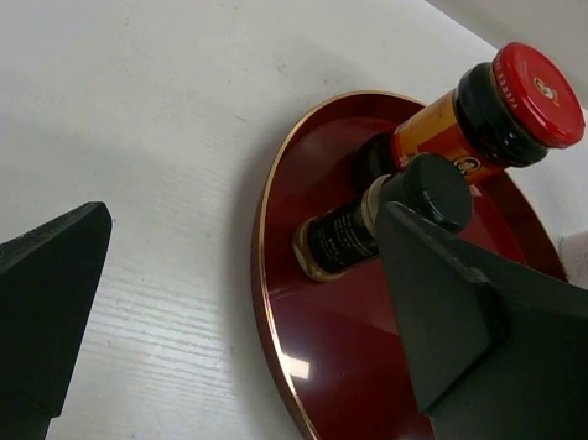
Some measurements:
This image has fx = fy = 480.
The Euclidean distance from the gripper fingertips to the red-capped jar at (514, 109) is 17.6cm.
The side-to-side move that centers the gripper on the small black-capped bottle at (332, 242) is 4.8cm right.
